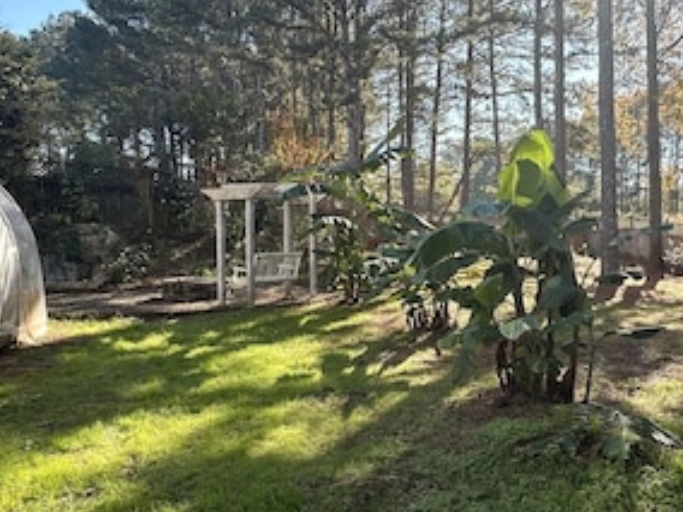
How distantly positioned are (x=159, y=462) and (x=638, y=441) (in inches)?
104

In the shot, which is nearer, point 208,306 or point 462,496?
point 462,496

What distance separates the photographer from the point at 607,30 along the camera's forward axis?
10.0m

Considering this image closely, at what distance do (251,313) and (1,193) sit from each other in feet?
11.1

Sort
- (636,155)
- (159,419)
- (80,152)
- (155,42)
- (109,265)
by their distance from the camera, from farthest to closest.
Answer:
(636,155)
(155,42)
(80,152)
(109,265)
(159,419)

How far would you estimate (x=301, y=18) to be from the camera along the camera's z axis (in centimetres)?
1880

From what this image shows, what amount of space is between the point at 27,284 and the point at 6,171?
31.3 ft

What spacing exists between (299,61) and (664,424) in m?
17.7

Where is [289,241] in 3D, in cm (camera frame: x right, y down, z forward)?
(-77, -24, 1185)

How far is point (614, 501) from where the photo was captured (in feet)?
8.53

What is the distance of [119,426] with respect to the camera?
182 inches

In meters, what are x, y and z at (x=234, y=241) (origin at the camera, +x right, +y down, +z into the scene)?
(-2.56, -0.35, 17.73)

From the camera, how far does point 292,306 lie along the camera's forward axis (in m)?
10.4

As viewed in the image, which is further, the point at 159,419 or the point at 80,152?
the point at 80,152

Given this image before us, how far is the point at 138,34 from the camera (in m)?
24.9

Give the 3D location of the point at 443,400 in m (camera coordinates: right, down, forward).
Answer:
(0.77, 1.04, 4.48)

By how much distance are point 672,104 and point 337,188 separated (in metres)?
17.7

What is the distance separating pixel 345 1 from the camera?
59.9ft

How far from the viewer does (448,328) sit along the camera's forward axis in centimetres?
689

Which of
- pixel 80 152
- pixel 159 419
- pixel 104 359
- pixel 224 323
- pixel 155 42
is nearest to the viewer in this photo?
pixel 159 419

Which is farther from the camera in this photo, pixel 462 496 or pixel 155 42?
pixel 155 42

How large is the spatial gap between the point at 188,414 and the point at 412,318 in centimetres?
296

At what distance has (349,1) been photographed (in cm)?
1869
